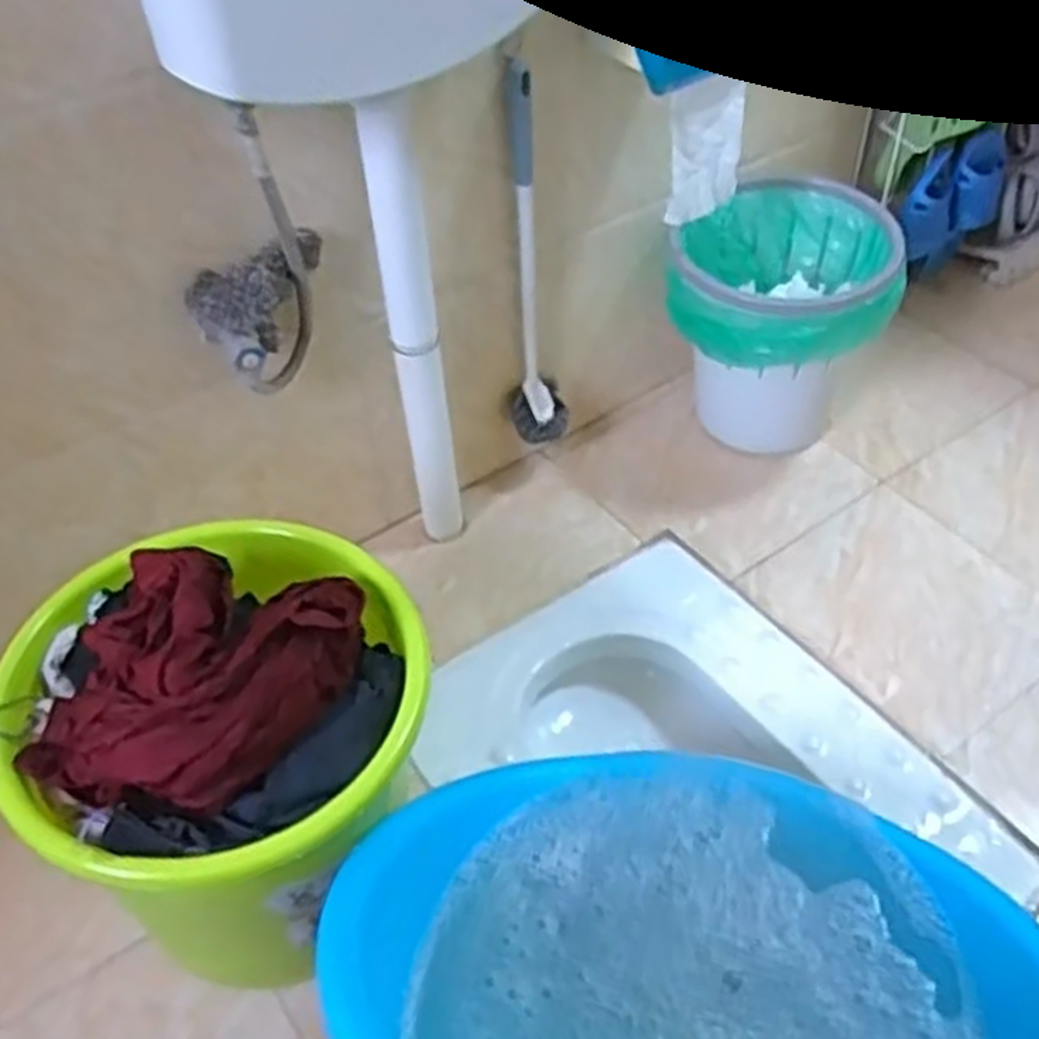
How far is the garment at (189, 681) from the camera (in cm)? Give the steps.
Edge pixels: (16, 767), (362, 593)
Actual span ~ 27.9 cm
Span in pixels = sqrt((362 - 16)**2 + (767 - 593)**2) = 387 px
Focal length ~ 1030 px
Distance from the camera = focal length * actual span / span in pixels = 1030 * 27.9 / 387 = 74.3 cm
